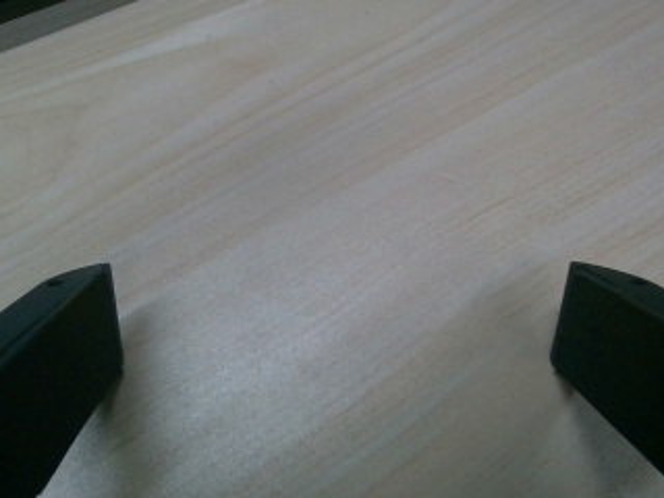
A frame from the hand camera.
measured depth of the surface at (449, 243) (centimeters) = 14.9
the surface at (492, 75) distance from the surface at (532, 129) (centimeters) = 3.0
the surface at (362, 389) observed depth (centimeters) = 12.6
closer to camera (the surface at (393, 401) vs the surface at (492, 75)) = surface at (393, 401)
